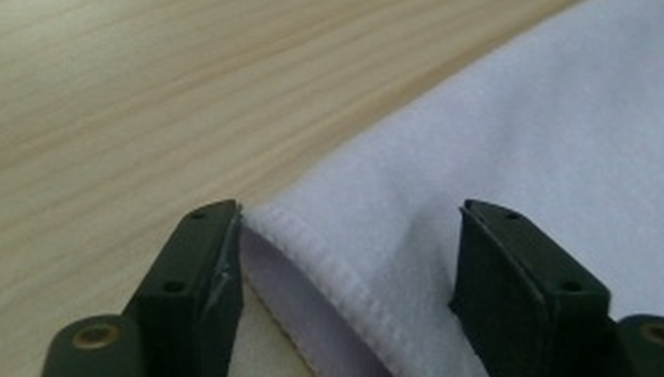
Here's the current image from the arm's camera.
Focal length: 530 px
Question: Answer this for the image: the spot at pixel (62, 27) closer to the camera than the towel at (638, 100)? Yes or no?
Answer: yes

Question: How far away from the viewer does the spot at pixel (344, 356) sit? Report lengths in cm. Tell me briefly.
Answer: Somewhere near 8.9 centimetres.

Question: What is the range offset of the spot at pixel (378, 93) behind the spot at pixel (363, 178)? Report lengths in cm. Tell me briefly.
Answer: By about 4.2 centimetres.

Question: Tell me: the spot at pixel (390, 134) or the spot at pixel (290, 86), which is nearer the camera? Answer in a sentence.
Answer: That's the spot at pixel (390, 134).

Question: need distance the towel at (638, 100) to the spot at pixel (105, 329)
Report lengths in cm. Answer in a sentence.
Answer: I'd say 17.3 centimetres.

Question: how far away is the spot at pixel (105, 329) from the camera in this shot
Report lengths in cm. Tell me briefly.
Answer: 6.5 centimetres.

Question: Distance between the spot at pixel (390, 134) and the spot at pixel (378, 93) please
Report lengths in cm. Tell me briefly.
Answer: Approximately 3.2 centimetres.

